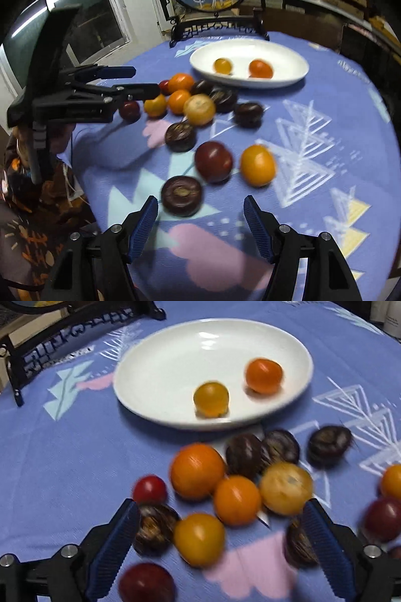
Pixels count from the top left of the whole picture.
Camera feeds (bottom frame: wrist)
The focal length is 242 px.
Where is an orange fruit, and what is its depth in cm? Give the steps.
Position in the image: (263, 376)
Edge pixels: (245, 371), (281, 383)
Apparent size = √((281 − 245)² + (383 − 371)²) = 38 px
Physical size ≈ 4.2 cm
Depth = focal length × physical size / apparent size = 242 × 4.2 / 38 = 26.7 cm
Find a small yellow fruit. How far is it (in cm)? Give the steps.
Position in the image: (211, 397)
Edge pixels: (193, 401), (228, 399)
Apparent size = √((228 − 193)² + (401 − 399)²) = 35 px
Physical size ≈ 3.6 cm
Depth = focal length × physical size / apparent size = 242 × 3.6 / 35 = 24.9 cm
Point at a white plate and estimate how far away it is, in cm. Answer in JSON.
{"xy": [153, 373], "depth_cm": 32.4}
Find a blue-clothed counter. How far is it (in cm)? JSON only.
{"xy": [28, 463], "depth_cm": 24.2}
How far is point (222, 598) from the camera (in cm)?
14.3
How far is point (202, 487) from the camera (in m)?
0.18
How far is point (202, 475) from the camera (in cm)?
17.5
